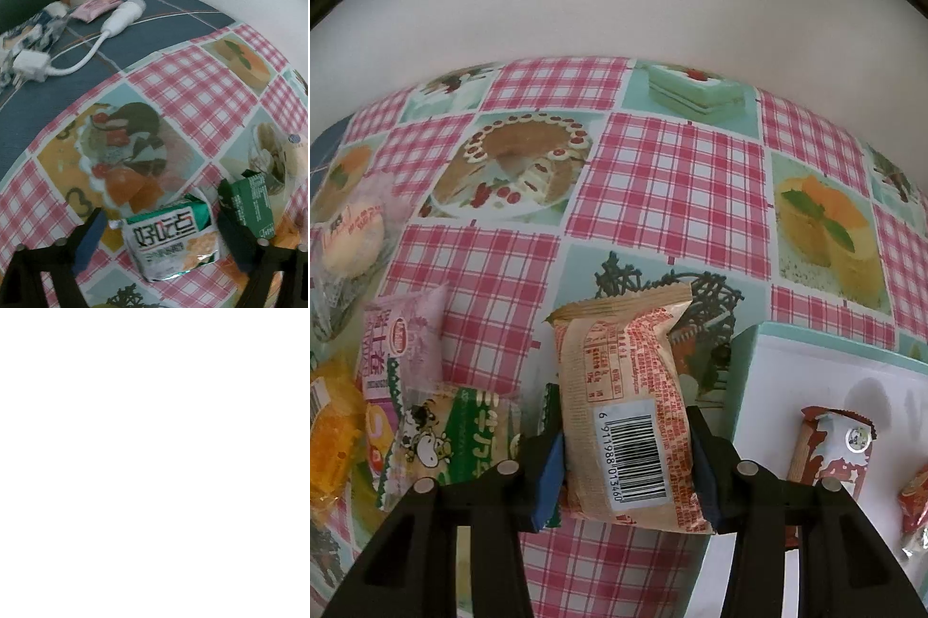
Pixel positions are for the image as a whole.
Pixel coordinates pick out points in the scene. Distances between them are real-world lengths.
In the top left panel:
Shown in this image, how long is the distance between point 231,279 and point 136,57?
10.65 inches

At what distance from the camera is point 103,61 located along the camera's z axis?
15.8 cm

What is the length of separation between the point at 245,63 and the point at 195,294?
12.48 inches

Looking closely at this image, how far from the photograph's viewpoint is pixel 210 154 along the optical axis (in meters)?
0.142

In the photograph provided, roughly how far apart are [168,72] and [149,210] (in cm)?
14.7

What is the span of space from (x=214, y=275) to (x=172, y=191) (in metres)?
0.097

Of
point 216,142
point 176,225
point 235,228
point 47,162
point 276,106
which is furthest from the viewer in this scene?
point 276,106

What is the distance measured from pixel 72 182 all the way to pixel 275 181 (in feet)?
0.711

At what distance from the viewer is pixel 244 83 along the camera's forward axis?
17.8cm

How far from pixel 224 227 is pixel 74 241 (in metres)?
0.093

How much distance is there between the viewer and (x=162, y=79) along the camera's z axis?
159 millimetres

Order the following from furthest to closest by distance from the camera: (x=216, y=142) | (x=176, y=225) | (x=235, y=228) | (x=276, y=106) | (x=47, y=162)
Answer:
(x=276, y=106) → (x=216, y=142) → (x=47, y=162) → (x=176, y=225) → (x=235, y=228)

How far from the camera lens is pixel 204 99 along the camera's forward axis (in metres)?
0.158

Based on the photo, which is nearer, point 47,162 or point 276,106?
point 47,162

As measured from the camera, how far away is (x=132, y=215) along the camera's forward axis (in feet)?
0.391

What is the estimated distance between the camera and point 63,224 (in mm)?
109

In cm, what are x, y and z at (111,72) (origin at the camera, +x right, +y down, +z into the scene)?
(-4.7, -9.1, 15.4)

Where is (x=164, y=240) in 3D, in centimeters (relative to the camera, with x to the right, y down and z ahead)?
(0.7, 5.8, 9.5)

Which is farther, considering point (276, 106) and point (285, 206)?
point (276, 106)

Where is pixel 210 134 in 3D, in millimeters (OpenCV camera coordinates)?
(56, -20, 148)

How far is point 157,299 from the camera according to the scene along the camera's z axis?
0.098 m

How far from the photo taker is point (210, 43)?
0.641ft

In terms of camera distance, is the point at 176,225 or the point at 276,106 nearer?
the point at 176,225
